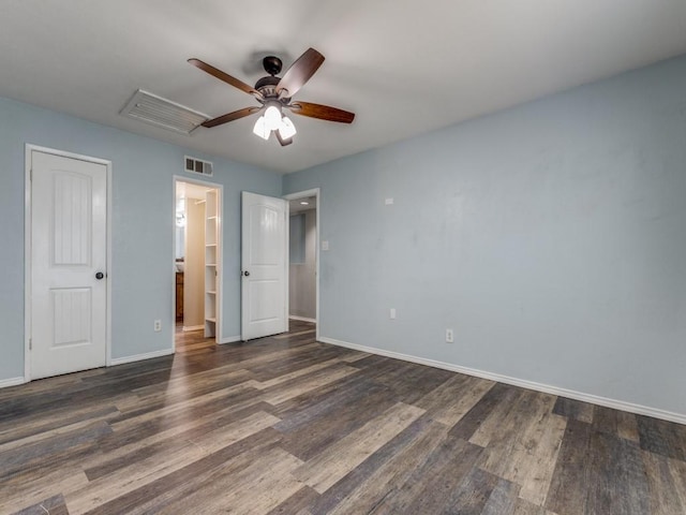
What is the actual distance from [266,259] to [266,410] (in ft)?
9.34

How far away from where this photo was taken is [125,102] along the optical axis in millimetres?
2893

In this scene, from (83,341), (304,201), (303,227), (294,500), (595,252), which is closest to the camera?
(294,500)

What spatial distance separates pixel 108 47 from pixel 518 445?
148 inches

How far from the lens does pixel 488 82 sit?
8.44 feet

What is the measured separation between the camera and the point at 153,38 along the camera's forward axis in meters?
2.08

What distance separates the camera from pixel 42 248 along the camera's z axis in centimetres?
307

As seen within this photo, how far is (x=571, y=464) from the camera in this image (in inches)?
69.4

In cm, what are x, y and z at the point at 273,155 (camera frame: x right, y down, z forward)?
(-95, -140, 429)

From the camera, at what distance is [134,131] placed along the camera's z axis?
3.56 metres

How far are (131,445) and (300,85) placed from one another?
2499mm

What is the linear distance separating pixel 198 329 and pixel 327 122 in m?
4.15

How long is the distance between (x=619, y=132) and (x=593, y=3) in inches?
43.6

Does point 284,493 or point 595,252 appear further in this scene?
point 595,252

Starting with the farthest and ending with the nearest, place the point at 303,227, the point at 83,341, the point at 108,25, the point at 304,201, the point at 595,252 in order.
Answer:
the point at 303,227, the point at 304,201, the point at 83,341, the point at 595,252, the point at 108,25

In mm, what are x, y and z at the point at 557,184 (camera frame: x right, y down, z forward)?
(1868, -638, 2727)

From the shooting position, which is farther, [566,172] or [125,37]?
[566,172]

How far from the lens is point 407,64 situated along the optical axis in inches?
92.9

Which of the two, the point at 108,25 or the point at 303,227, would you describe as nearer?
the point at 108,25

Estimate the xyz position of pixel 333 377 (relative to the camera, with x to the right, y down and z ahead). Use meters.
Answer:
(-0.09, 1.18, 3.10)

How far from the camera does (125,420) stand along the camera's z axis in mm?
2223

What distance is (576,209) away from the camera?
2639 mm

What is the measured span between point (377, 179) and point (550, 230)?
2.01 meters
